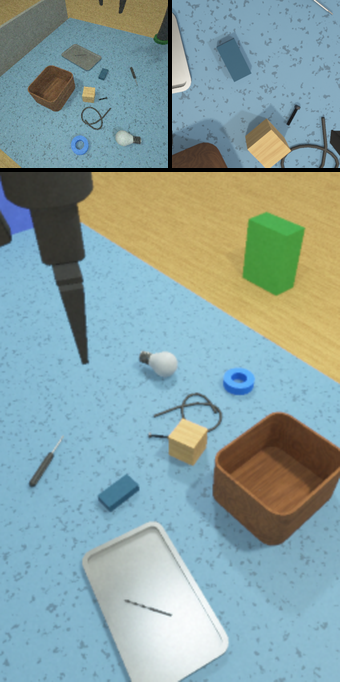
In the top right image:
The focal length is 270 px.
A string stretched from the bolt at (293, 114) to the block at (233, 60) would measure 138 mm.
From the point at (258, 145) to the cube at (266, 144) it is 14 mm.
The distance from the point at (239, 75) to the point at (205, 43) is 74 mm.
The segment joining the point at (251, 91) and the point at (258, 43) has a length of 79 mm.
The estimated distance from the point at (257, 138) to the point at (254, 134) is 18 mm.
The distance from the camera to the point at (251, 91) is 448 mm.
